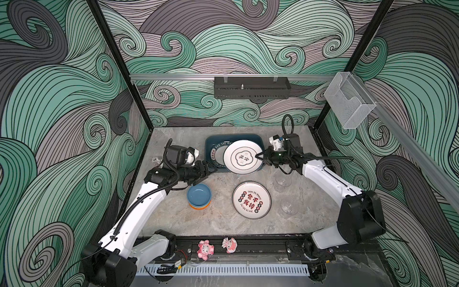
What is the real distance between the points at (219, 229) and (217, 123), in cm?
71.3
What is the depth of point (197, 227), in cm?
81.4
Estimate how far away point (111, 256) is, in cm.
37.2
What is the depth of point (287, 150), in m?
0.706
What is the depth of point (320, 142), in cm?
123.5
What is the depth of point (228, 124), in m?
1.284
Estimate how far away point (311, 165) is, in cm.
58.9
